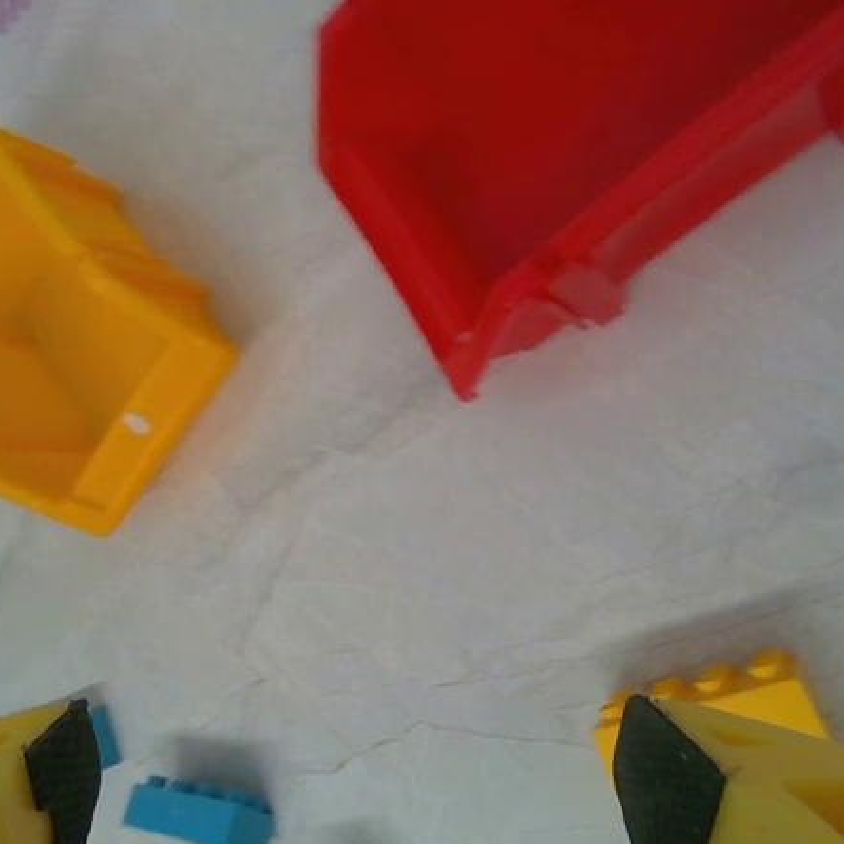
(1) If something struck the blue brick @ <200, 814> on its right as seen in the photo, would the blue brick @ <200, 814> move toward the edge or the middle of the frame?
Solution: the edge
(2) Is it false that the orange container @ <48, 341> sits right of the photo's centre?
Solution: yes
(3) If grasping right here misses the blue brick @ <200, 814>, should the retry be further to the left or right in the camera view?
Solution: left
